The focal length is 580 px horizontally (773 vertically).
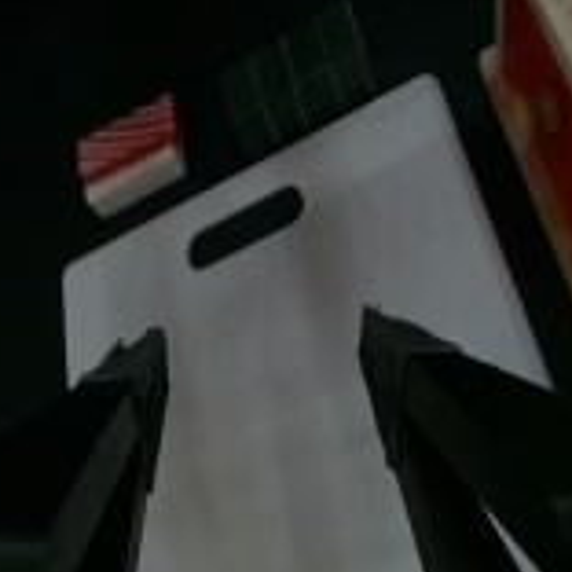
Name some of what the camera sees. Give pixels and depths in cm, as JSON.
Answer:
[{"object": "roll", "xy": [298, 75], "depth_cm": 37.4}]

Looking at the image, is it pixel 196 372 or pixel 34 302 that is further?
pixel 34 302

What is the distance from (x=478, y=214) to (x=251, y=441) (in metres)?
0.163

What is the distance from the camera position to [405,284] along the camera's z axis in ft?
1.113

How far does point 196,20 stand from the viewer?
1.570 feet

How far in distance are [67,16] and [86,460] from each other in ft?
1.771

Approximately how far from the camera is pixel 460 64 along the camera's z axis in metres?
0.383

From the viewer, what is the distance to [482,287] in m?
0.325

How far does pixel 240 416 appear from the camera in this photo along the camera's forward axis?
342mm

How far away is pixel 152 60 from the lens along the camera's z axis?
478mm

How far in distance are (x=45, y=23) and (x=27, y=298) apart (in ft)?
0.791

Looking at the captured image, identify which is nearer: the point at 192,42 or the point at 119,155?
the point at 119,155

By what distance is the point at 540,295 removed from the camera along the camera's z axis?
317 millimetres

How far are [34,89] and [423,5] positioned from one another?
0.349 metres

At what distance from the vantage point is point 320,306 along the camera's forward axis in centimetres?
35.0

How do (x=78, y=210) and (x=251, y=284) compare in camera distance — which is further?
(x=78, y=210)

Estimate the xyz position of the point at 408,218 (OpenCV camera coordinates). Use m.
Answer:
(0.073, -0.031, 0.353)

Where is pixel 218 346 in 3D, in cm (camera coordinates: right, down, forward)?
(-4.3, 2.9, 36.2)
